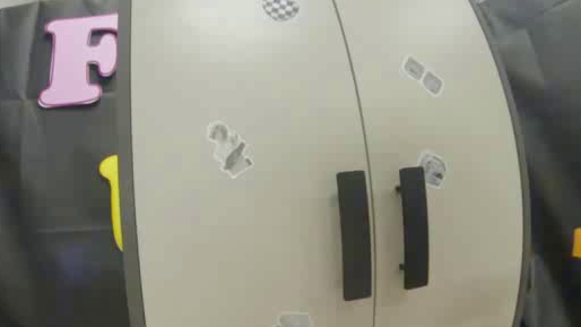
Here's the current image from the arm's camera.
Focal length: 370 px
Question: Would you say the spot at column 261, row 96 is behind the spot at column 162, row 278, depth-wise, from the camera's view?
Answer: yes

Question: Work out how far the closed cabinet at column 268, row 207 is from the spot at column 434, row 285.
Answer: Approximately 26.2 cm.

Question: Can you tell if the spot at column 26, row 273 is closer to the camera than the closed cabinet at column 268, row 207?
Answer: no

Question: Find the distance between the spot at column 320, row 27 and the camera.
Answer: 43.7 cm from the camera.

